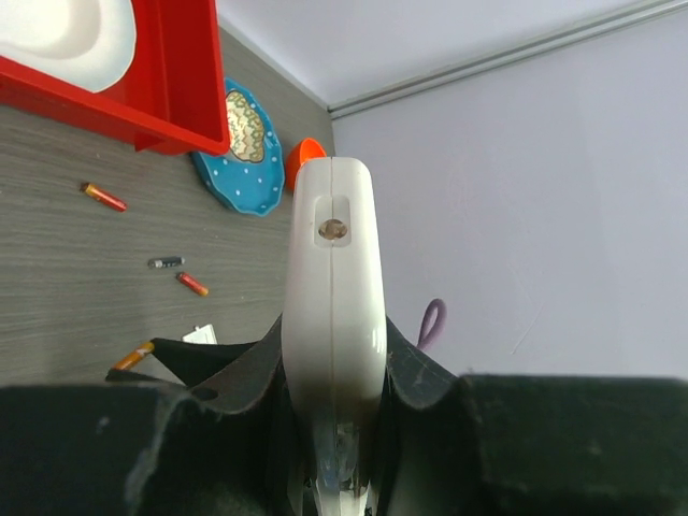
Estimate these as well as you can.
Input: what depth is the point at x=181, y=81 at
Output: 50.6 cm.
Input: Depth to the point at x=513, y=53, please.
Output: 83.6 cm.
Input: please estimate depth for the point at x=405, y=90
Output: 93.1 cm.
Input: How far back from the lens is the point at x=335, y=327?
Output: 6.9 cm.
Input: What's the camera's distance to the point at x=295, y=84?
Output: 84.4 cm.
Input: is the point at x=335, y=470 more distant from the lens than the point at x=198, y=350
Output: No.
